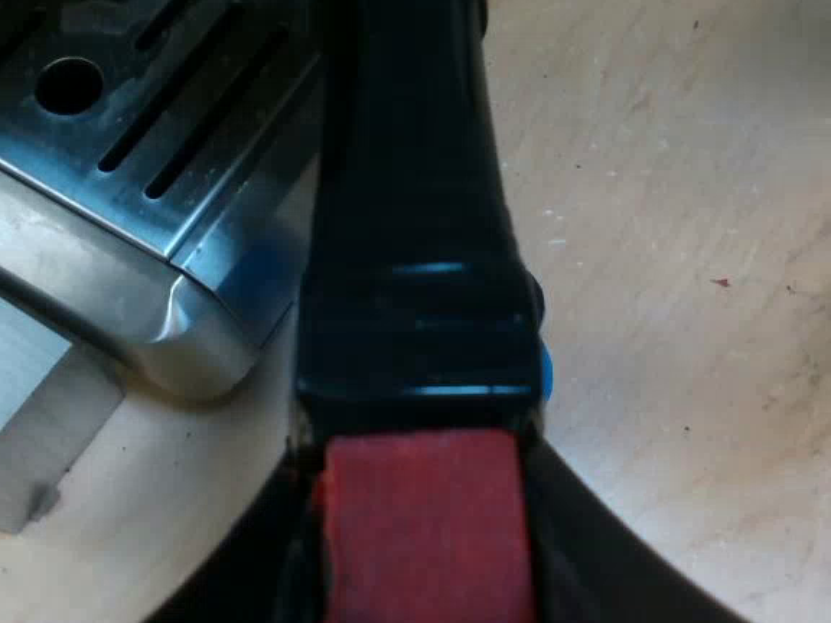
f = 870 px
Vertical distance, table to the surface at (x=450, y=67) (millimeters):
174
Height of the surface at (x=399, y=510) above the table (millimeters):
183
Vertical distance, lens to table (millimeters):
268
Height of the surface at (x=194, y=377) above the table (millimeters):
29
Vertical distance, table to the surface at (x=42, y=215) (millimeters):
56
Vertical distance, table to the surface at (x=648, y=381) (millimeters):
0
